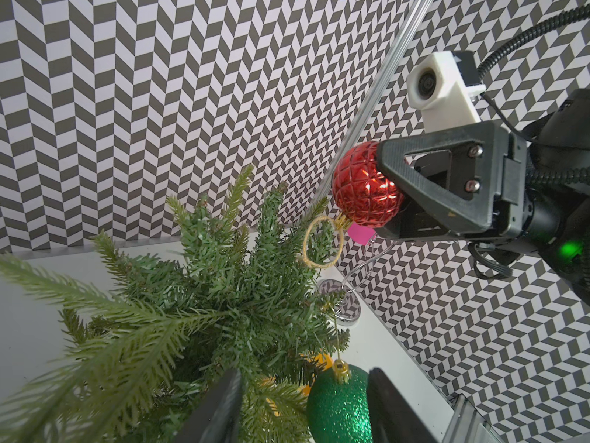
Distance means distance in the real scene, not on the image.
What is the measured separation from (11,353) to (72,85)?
376mm

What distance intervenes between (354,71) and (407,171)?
2.007ft

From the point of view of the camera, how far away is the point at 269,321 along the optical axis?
0.576 feet

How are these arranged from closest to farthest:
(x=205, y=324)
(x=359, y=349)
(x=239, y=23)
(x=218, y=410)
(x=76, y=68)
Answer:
(x=218, y=410) → (x=205, y=324) → (x=76, y=68) → (x=239, y=23) → (x=359, y=349)

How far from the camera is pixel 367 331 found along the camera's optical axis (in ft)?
2.284

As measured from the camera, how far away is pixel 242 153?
60.6cm

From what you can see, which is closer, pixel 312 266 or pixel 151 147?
pixel 312 266

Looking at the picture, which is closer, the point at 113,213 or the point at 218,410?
the point at 218,410

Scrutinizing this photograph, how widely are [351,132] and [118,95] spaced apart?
598mm

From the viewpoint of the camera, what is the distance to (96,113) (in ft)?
1.285

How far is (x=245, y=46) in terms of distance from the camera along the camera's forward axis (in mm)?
466

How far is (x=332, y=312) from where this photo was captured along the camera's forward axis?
0.536 ft

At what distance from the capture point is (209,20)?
0.408m

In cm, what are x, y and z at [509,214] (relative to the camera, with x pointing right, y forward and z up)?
(13.3, 15.9, 0.4)

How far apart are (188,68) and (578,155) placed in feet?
1.639

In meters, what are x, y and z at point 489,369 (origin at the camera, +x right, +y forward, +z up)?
(0.488, 0.627, -0.349)

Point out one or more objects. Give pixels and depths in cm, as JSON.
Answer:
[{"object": "red ornament", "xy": [363, 183], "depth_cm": 15.8}]

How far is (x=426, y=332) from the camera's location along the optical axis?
0.720m
